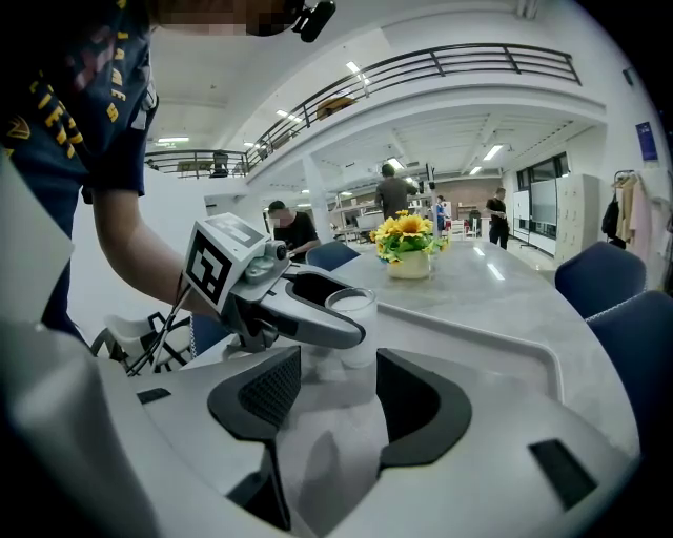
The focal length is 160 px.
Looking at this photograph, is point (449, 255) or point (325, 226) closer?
point (449, 255)

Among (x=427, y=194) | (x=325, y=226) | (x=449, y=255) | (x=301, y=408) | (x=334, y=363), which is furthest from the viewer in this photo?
(x=325, y=226)

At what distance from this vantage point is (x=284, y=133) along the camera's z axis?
288.4 cm

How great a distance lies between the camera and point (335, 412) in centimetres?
12.6

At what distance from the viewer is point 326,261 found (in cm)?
77.5

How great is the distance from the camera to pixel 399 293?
0.35 metres

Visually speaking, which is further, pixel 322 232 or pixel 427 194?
pixel 322 232

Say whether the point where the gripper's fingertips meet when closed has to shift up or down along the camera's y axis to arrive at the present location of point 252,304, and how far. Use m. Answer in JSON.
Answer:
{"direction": "up", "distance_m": 0.023}

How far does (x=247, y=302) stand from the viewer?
0.421 feet

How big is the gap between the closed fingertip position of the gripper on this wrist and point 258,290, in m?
0.08

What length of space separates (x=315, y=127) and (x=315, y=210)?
61.34 inches

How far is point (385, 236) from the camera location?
39.4 centimetres

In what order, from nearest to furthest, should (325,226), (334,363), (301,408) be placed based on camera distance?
(301,408) < (334,363) < (325,226)

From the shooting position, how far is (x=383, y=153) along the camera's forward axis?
11.116 feet

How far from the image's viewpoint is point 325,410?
13.0 centimetres

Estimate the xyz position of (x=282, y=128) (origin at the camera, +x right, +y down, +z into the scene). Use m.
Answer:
(-1.285, -3.331, 2.845)

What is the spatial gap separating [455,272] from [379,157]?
4337mm

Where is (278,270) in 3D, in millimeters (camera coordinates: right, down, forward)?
(-68, -1, 175)

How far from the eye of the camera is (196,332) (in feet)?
0.94

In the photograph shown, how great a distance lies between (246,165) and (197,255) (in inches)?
216.22

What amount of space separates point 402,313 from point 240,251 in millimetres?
236

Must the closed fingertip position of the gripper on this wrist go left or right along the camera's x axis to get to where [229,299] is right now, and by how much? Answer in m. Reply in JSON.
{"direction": "left", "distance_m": 0.094}

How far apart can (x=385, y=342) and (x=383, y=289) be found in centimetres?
20.0

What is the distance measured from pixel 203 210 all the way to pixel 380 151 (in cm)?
403.0

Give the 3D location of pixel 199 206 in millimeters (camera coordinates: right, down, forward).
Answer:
(-2302, -1086, 2039)

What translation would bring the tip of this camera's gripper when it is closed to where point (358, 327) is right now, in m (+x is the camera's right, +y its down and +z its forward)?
(0.026, -0.002, 0.034)

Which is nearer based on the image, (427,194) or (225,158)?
(427,194)
